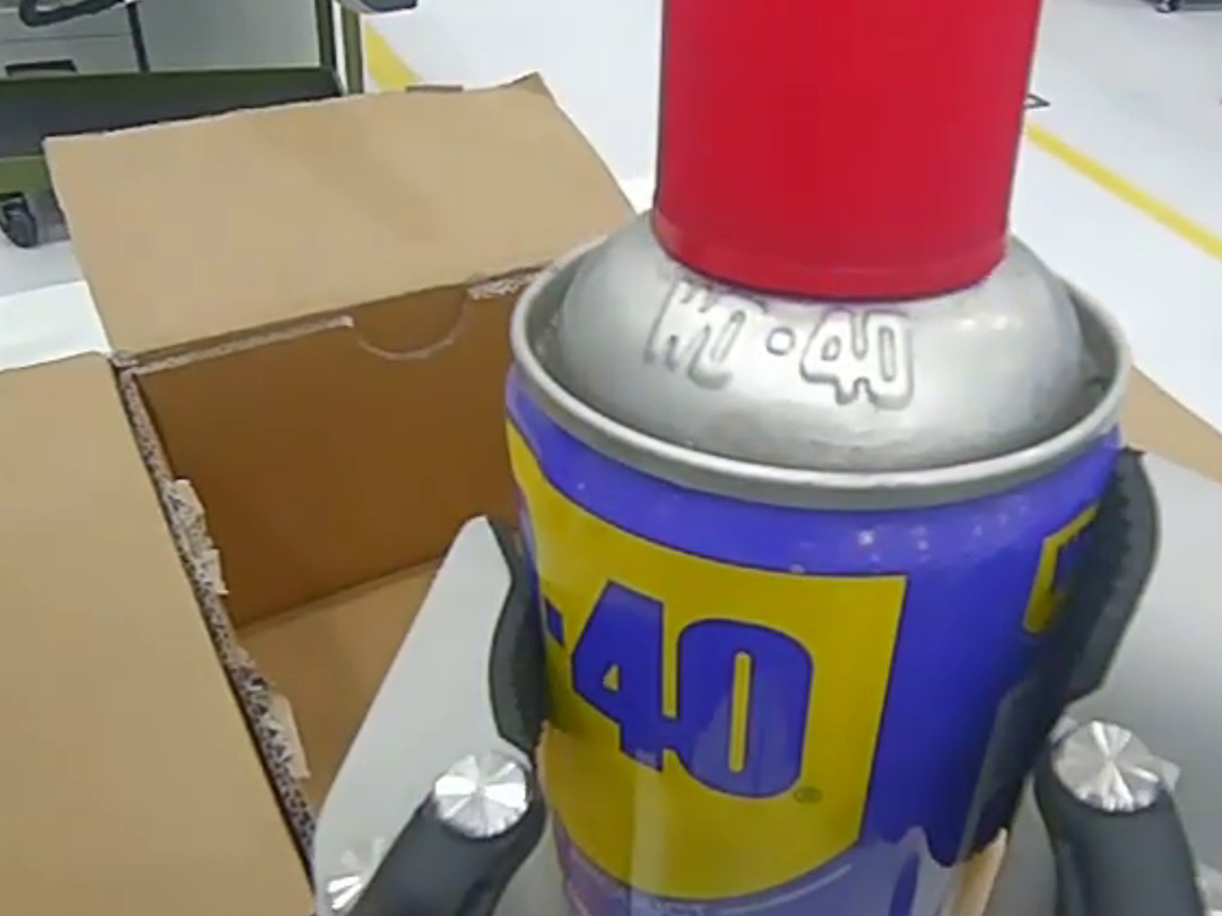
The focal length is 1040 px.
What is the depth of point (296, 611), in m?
0.49
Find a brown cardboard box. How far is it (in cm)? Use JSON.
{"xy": [7, 823], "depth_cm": 24.5}
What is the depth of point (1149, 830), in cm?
7.8
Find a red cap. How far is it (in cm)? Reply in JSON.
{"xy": [845, 51], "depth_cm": 7.7}
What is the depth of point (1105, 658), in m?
0.09
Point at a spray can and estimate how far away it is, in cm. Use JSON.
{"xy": [817, 433], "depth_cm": 8.3}
